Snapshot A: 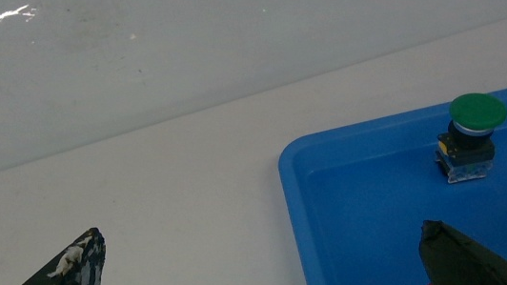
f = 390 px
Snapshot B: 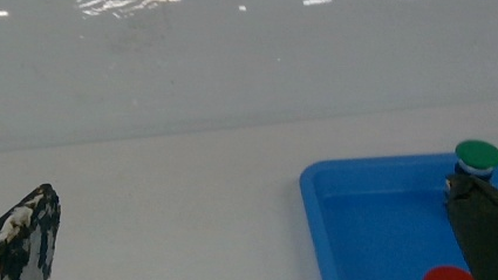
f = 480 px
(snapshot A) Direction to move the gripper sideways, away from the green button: left.
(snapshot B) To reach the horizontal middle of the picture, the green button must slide left.
